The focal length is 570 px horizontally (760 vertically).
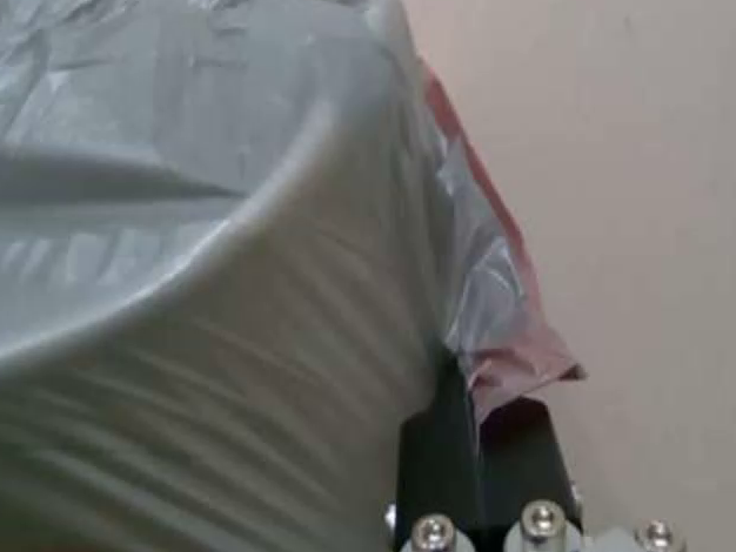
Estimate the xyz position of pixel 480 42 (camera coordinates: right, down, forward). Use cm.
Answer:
(11.5, -17.7, 57.2)

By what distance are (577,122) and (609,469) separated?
0.274 meters

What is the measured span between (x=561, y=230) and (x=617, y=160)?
0.075 m

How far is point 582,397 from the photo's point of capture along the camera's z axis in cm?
57.4

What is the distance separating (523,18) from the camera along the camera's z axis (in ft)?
1.814

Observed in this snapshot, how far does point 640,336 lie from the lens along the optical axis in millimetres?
544

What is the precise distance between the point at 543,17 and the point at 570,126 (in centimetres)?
8.4

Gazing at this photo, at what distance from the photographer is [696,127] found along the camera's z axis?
0.502 meters

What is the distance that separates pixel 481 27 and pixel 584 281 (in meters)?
0.220

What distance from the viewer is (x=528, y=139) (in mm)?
565

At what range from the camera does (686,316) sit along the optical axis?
525mm

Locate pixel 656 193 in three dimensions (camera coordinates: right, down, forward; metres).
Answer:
(0.279, -0.061, 0.523)

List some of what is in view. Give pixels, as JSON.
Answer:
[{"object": "bag", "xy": [165, 173]}]

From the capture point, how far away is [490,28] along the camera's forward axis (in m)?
0.567

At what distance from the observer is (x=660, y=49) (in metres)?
0.507
